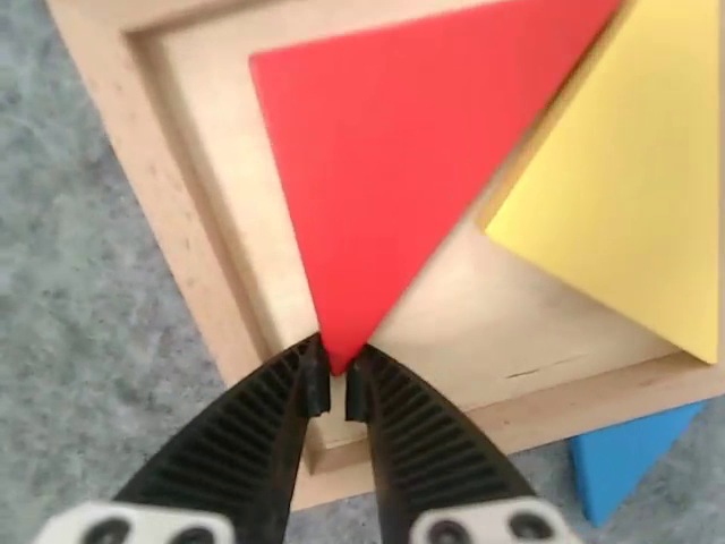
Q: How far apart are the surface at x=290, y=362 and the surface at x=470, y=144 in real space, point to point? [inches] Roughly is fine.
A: 2 inches
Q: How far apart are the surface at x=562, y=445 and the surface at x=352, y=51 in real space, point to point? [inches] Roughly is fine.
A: 5 inches
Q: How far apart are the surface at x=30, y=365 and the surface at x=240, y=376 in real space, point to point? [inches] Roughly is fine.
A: 2 inches
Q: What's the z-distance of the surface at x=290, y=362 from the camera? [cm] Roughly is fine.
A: 11 centimeters
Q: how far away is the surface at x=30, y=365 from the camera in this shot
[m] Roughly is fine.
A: 0.12 meters
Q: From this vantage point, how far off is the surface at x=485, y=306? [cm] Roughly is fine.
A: 12 centimeters
